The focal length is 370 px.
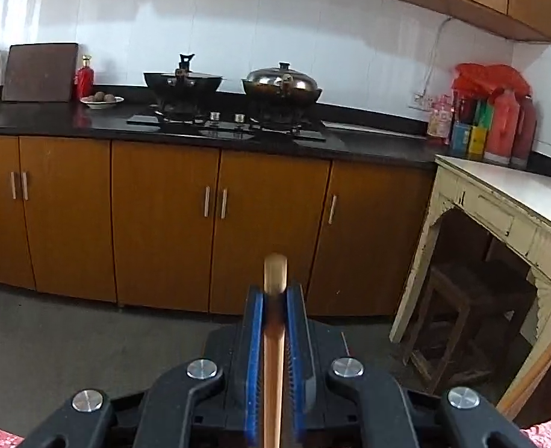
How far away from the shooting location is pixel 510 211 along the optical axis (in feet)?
2.729

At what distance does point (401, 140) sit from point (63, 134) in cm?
140.7

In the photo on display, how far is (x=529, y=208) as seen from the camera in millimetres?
761

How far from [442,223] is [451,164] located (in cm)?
26.0

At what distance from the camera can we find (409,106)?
175.8 cm

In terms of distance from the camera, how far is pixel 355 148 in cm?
131.1

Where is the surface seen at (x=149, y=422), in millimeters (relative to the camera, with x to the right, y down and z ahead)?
(-25, 40, 64)

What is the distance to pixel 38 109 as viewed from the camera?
1337 millimetres

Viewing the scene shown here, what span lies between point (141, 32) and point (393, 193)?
132.5 cm

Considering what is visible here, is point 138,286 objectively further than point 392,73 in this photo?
No

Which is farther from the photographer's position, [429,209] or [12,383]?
[429,209]

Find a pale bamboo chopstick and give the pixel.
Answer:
(274, 389)

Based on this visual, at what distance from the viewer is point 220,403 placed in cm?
7.5

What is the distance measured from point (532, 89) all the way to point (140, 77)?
6.668ft

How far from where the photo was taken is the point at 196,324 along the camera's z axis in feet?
4.758

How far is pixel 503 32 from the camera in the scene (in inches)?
60.06

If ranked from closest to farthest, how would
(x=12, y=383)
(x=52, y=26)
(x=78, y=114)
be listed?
(x=12, y=383) < (x=78, y=114) < (x=52, y=26)

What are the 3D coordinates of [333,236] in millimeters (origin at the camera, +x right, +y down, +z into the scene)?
(213, 48, 1364)
